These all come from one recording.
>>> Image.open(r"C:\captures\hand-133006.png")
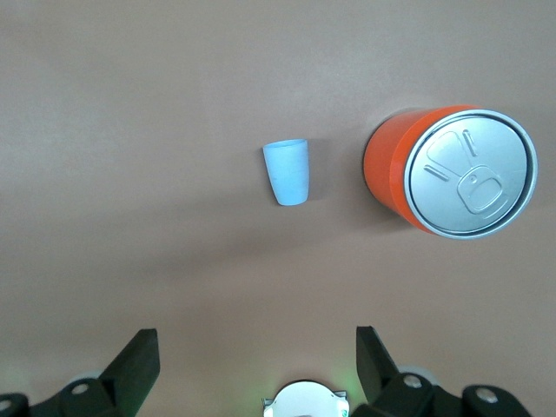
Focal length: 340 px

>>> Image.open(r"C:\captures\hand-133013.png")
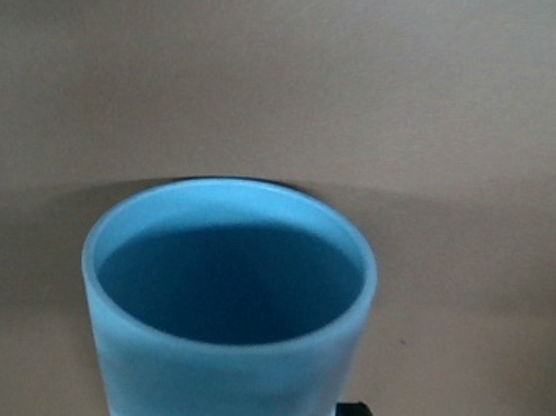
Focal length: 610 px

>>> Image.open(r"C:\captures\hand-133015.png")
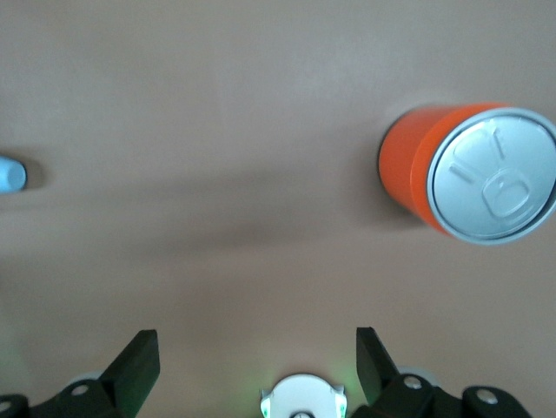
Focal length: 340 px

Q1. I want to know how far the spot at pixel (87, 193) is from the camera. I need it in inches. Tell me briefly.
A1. 24.7 inches, roughly.

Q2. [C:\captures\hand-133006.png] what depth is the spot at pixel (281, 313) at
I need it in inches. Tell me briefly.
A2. The camera is 27.1 inches from the spot at pixel (281, 313).

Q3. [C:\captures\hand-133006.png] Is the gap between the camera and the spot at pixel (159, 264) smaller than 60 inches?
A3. yes

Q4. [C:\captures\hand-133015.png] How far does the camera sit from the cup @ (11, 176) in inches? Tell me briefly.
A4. Close to 22.7 inches.

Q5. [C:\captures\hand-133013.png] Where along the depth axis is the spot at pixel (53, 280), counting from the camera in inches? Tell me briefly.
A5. The depth is 7.6 inches.

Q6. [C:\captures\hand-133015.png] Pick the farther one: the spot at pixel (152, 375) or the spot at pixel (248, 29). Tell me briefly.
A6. Looks like the spot at pixel (248, 29).

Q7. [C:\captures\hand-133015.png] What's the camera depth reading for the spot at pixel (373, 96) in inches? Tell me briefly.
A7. The spot at pixel (373, 96) sits about 22.2 inches away.

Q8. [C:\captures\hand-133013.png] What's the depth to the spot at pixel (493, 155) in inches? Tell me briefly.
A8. The depth is 7.4 inches.

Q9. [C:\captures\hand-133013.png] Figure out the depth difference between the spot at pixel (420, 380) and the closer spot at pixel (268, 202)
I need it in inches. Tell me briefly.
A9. Looks like 1.6 inches.

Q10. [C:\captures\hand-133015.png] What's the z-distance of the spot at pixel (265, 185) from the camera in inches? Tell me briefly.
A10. That's 24.1 inches.

